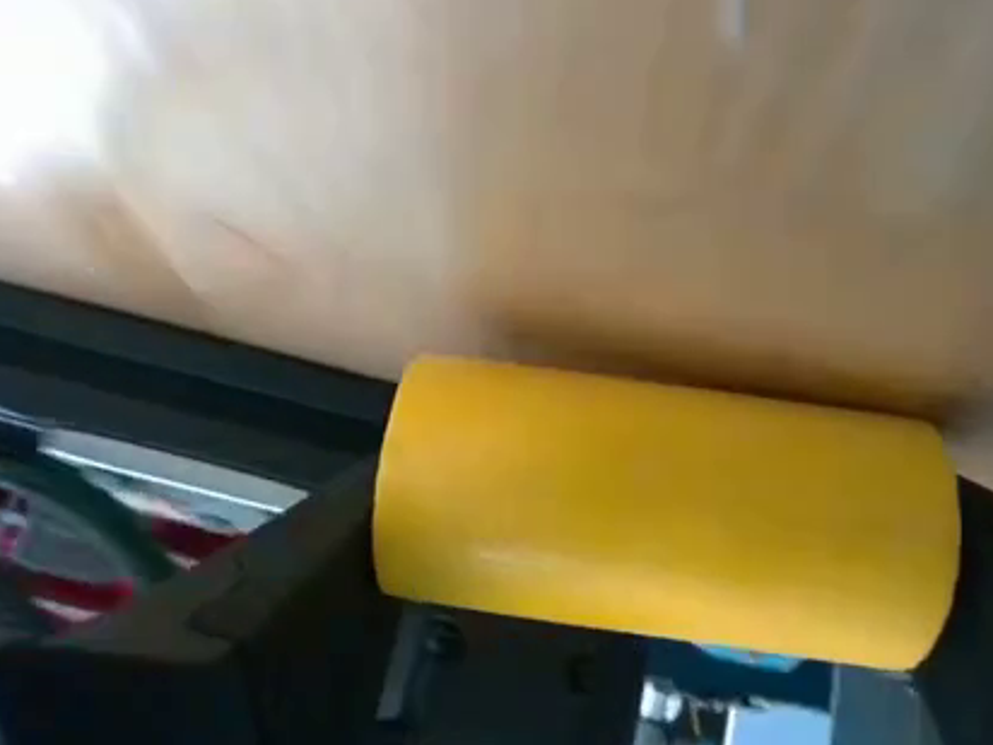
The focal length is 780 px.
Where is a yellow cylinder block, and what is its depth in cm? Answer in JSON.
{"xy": [666, 512], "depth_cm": 7.6}
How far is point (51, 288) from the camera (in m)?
0.126
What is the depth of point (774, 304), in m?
0.076
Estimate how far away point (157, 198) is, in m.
0.086
